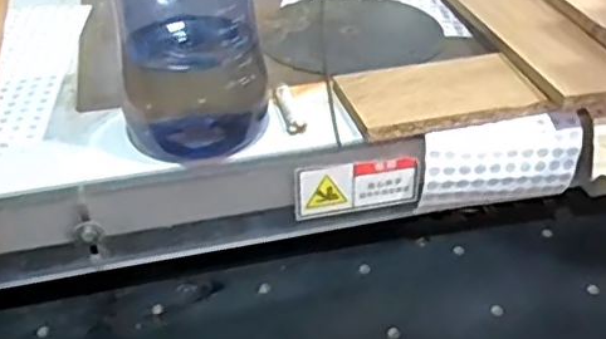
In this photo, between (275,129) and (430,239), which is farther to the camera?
(430,239)

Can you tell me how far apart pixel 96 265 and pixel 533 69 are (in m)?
0.382

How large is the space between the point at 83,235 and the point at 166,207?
2.43 inches

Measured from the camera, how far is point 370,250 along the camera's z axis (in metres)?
0.617

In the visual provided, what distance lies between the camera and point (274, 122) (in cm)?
57.0

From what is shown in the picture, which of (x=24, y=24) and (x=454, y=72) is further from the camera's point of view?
(x=24, y=24)

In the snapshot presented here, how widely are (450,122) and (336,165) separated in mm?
95

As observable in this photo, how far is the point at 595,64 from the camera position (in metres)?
0.592

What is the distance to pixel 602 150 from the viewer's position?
0.591 metres

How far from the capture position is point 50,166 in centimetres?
54.0

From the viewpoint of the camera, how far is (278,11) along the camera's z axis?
0.755 metres

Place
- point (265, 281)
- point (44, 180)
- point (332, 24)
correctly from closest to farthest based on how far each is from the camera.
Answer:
point (44, 180), point (265, 281), point (332, 24)

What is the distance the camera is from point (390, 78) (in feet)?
2.007

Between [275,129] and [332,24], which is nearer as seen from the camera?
[275,129]

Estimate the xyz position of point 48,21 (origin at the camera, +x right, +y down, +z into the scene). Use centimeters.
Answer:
(-25.2, -14.6, 73.5)

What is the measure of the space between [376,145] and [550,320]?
18.6cm

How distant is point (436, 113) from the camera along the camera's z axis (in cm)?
56.0

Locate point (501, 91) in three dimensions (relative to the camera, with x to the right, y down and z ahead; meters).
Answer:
(0.160, -0.063, 0.585)

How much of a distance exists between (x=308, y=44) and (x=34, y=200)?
293 mm

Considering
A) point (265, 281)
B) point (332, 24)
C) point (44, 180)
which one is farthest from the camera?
point (332, 24)

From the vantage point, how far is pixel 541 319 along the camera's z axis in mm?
552

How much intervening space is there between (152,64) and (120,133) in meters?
0.073

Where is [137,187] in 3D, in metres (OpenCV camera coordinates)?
(-0.119, 0.013, 0.538)
